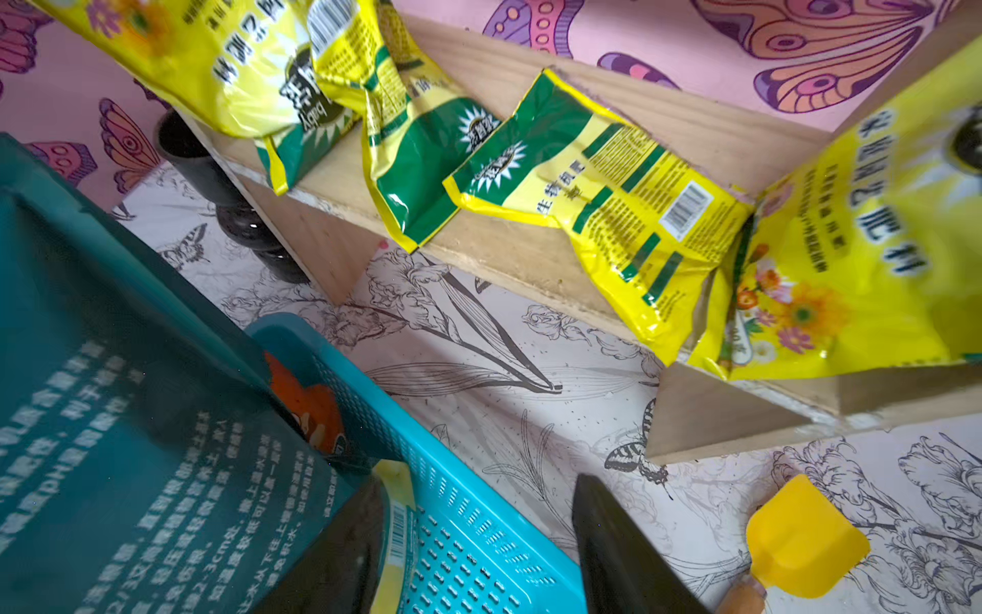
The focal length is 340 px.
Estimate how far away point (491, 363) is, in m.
0.39
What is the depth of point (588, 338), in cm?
40.4
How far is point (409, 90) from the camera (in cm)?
19.2
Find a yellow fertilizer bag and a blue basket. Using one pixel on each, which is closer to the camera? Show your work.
Yellow fertilizer bag: at (567, 169), depth ≈ 18.7 cm
Blue basket: at (489, 568), depth ≈ 30.5 cm
Comparison: 18.7 < 30.5
Answer: yellow fertilizer bag
